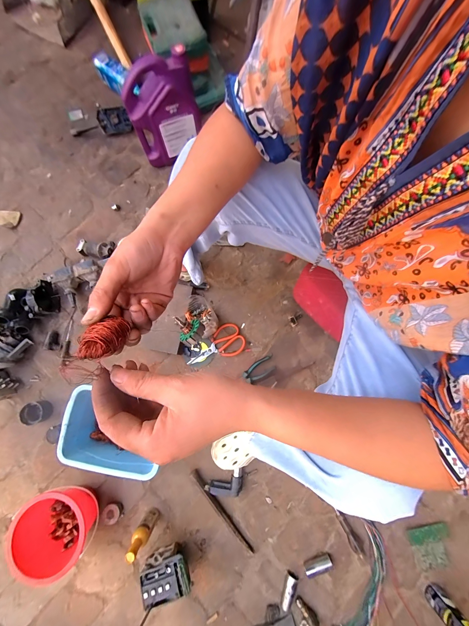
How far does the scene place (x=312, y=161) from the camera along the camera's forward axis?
33.4 centimetres

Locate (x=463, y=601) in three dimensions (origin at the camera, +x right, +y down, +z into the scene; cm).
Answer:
(61.6, 77.6, 62.5)

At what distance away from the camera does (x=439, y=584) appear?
2.086ft

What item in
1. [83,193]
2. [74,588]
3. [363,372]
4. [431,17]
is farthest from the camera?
[83,193]

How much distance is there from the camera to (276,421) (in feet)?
0.644

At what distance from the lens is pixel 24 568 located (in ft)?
1.783

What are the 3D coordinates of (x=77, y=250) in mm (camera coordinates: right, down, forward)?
(-539, -214, 797)

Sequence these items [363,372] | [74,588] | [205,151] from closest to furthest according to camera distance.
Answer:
[205,151]
[363,372]
[74,588]

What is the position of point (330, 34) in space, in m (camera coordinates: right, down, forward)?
(0.077, -0.223, 0.186)

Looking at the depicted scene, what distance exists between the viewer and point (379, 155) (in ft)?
0.750

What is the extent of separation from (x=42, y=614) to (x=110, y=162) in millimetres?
1411

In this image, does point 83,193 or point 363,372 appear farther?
point 83,193

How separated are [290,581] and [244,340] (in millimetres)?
661

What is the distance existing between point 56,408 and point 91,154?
93.0 centimetres

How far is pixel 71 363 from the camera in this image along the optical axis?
2.447 ft

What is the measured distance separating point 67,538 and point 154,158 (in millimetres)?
1212

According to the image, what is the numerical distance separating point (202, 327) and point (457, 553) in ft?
3.247

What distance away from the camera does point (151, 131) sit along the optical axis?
0.775 metres

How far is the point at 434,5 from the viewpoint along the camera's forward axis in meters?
0.151

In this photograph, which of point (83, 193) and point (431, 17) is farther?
point (83, 193)

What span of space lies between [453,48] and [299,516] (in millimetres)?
924

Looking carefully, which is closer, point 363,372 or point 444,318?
point 444,318

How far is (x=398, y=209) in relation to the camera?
0.771ft
